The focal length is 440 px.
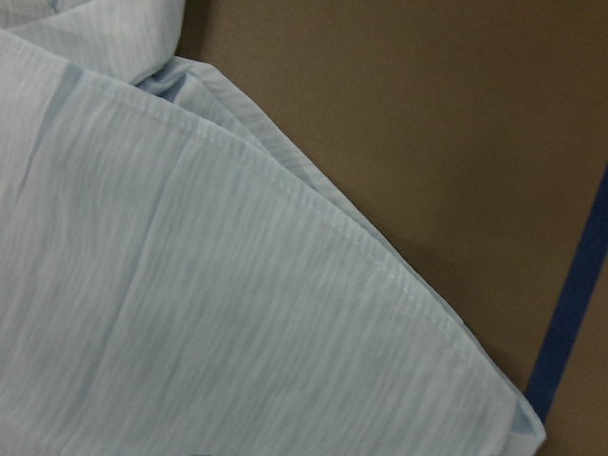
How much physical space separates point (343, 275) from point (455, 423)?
0.220 feet

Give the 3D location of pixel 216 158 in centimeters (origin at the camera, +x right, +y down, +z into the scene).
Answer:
(-3.7, -2.8, 18.0)

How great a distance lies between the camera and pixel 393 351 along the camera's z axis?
167 millimetres

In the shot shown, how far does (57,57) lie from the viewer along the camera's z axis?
19.5cm

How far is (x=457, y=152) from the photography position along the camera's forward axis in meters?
0.169

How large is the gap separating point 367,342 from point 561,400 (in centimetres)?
7.3

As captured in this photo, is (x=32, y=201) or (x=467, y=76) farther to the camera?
(x=32, y=201)

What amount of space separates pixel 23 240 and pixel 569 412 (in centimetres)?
23.1

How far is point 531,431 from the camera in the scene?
157mm

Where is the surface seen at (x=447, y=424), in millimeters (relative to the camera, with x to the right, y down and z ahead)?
(53, 73, 161)

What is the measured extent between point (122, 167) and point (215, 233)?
0.159 ft

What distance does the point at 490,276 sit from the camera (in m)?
0.166

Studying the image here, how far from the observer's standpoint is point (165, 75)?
18.2 centimetres

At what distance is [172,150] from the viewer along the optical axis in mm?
181

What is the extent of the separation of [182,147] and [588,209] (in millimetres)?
157

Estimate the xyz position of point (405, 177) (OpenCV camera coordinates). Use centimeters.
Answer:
(3.9, -1.9, 17.2)

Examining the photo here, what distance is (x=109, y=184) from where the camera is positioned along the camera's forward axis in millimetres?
186

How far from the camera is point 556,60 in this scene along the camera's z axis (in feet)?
0.534

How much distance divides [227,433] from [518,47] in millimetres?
189
